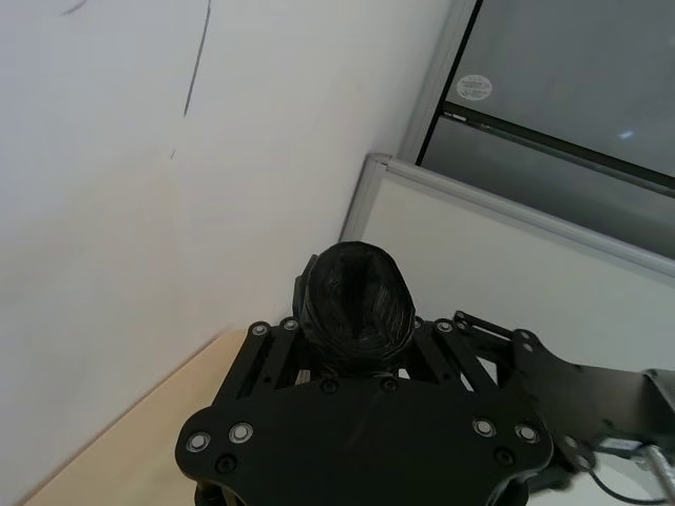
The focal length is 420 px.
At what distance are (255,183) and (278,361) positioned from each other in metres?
0.245

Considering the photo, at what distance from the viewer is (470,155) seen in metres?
1.062

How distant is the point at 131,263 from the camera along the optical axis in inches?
10.09

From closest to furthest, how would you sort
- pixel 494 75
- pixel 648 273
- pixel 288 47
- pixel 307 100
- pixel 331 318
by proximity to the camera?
pixel 331 318, pixel 288 47, pixel 307 100, pixel 648 273, pixel 494 75

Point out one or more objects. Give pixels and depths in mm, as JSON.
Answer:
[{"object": "bag", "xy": [358, 299], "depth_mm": 153}]

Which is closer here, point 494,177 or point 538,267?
point 538,267

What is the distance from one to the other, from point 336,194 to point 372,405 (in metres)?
0.539

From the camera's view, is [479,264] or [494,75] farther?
[494,75]

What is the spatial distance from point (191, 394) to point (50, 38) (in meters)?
0.317

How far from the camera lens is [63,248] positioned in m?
0.203

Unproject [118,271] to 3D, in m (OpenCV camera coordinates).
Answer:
(-0.132, 0.010, 0.250)

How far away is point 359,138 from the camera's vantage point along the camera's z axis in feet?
2.053

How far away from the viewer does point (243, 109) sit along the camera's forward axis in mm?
288

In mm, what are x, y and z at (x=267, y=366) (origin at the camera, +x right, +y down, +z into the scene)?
(-23, 37, 139)

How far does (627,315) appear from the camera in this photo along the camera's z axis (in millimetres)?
724

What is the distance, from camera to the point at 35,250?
18.9cm

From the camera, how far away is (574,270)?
0.718 meters

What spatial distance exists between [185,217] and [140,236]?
40 mm
